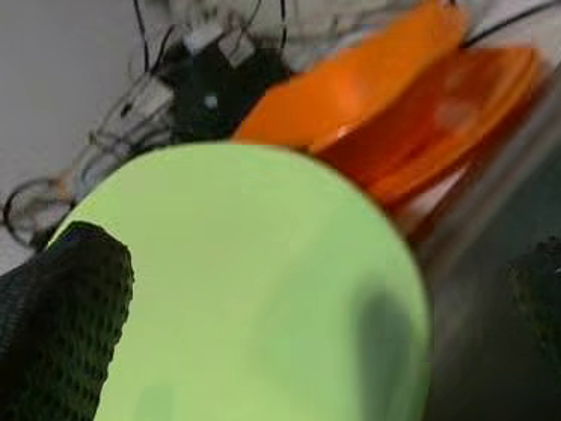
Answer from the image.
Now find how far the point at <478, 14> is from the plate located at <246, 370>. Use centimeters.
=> 42.2 cm
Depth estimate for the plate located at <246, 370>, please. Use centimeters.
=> 18.6 cm
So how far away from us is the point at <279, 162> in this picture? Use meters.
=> 0.199 m
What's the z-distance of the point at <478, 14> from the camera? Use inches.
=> 19.8 in
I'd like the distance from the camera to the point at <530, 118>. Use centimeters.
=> 33.2 cm
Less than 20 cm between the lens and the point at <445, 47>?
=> no
